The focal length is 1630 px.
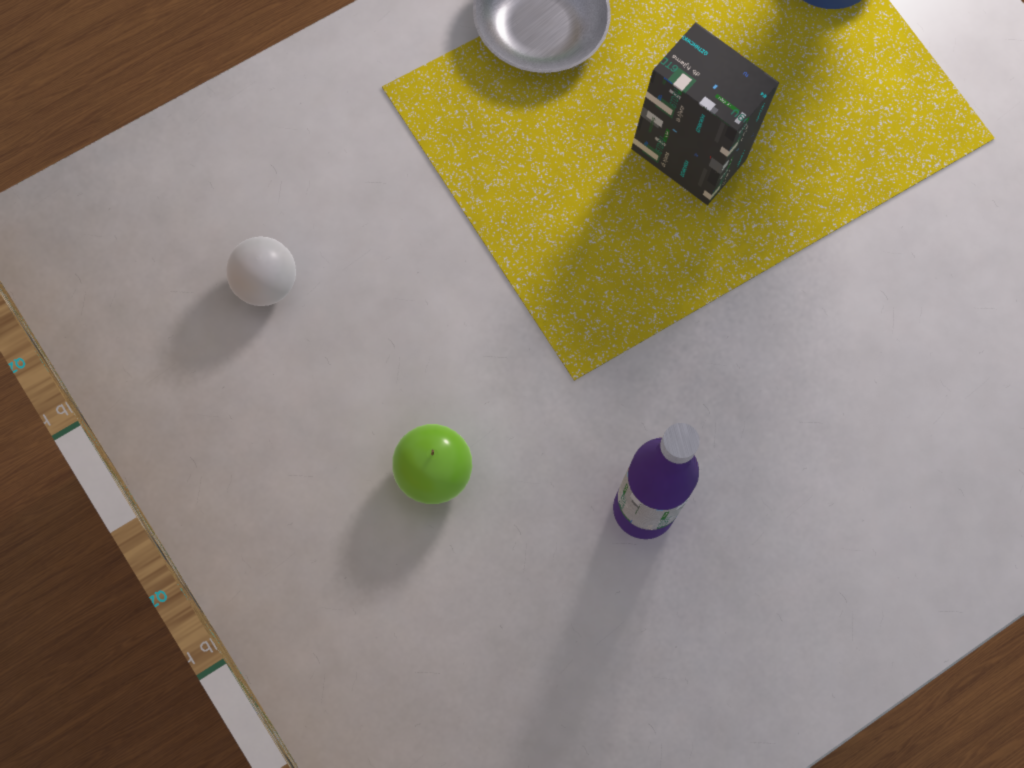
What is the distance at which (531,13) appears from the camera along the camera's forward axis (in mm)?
1705

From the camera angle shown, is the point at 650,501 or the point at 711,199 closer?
the point at 650,501

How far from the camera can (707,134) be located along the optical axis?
1536 millimetres

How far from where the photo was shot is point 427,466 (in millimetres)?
1481

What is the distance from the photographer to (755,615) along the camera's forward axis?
1.523m

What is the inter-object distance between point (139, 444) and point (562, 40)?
60.1 centimetres

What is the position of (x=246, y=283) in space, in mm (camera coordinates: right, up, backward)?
(-251, 95, -1539)

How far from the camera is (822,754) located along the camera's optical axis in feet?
4.874

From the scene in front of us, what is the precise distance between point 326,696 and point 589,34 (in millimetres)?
726

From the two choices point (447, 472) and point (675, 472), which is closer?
point (675, 472)

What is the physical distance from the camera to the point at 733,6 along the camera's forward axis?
172.5 cm

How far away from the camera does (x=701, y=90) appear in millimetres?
1506

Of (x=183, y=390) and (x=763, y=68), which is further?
(x=763, y=68)

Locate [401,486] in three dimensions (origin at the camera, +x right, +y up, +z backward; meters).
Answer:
(-0.102, -0.095, -1.501)

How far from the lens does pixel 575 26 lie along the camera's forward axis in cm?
170.3

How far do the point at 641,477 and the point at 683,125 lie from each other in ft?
1.197

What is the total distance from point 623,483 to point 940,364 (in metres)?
0.371
